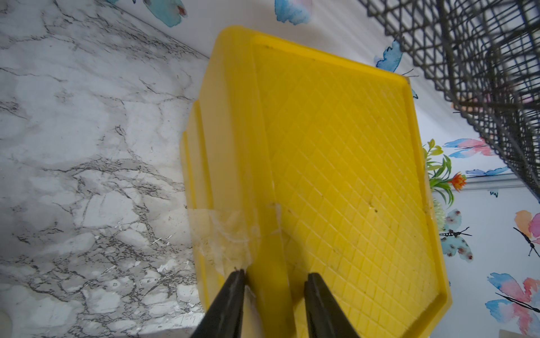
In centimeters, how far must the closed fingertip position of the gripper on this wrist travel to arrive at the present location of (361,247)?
5.8

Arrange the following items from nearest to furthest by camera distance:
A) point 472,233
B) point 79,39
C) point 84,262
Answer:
point 84,262
point 79,39
point 472,233

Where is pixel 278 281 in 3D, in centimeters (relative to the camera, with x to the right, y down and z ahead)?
(0.3, 4.4, 8.2)

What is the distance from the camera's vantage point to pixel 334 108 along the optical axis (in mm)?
118

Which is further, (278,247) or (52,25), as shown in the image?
(52,25)

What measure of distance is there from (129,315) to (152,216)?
10.8 centimetres

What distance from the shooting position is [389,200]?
13.8 cm

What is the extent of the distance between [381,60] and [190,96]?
0.29m

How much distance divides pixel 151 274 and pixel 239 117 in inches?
9.94

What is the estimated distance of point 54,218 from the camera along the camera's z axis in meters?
0.20

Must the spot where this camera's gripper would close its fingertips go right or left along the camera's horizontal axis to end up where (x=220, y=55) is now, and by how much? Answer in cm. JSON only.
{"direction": "left", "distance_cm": 2.7}

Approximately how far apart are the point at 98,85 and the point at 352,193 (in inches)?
12.38

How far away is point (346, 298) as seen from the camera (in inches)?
4.12

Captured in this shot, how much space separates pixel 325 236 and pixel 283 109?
67mm

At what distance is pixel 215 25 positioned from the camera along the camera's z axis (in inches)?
10.36

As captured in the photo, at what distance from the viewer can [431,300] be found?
0.501 feet

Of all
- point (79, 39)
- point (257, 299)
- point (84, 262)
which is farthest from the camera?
point (79, 39)

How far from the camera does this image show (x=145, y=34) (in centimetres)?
27.1

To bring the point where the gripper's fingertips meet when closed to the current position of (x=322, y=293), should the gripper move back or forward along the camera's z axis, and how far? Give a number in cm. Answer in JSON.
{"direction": "back", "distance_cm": 2.1}

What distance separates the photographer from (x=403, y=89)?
0.17 metres

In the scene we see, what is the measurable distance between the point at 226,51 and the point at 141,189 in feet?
0.74

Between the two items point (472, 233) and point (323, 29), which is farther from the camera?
point (472, 233)

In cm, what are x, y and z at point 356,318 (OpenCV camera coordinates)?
(4.7, 7.7, 10.7)

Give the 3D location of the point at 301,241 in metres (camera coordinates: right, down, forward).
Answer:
(0.014, 0.032, 0.094)

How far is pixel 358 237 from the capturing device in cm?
11.5

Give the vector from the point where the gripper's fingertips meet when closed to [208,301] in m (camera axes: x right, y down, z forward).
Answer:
(-0.071, 0.082, 0.112)

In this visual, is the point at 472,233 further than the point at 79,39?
Yes
